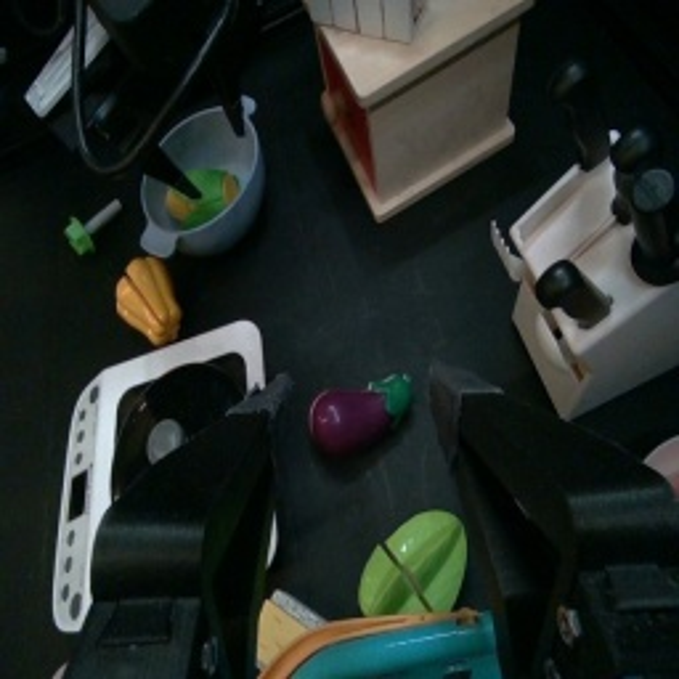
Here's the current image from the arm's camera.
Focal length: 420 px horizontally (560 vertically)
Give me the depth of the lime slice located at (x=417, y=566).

Somewhere near 10.4in.

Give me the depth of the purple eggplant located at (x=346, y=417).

Somewhere near 12.2in.

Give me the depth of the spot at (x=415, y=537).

Somewhere near 10.8in.

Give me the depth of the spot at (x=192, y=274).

Somewhere near 17.7in.

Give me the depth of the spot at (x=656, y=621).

Somewhere near 2.6in.

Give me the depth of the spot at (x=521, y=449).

Somewhere near 3.5in.

